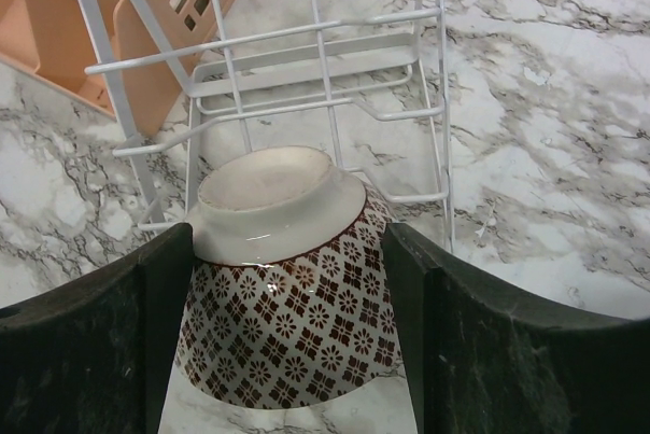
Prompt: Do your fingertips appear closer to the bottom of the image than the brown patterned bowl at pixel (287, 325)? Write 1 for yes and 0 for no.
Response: 0

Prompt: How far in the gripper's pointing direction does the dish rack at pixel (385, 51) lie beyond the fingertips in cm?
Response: ~17.1 centimetres

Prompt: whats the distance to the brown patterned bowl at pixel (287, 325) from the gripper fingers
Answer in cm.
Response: ~3.2 centimetres

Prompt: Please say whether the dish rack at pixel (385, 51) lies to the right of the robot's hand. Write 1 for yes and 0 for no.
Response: 1

